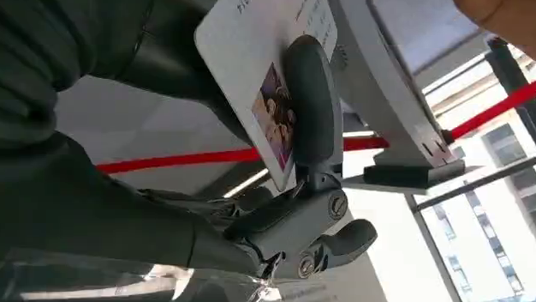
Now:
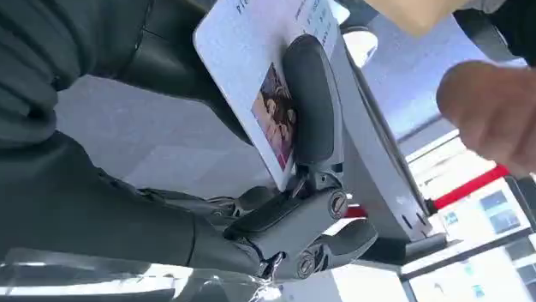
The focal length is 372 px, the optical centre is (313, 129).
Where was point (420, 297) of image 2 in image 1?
[431, 225]
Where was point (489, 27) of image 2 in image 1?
out of view
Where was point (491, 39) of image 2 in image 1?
out of view
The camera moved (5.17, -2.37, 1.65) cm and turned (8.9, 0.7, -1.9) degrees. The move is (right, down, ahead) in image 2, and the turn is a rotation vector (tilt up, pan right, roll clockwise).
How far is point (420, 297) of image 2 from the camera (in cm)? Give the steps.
In image 1: (431, 225)
Lens distortion: small
Corrected for the turn = (431, 225) rotated by (-8.9, -0.7, 1.9) degrees = (428, 293)
Shift in x = 428 − 420 = 8 px, too small to triangulate
Depth ≈ 351.6 cm
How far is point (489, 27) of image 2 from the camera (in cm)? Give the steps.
In image 1: out of view, so can't triangulate
Depth ≈ 83.2 cm
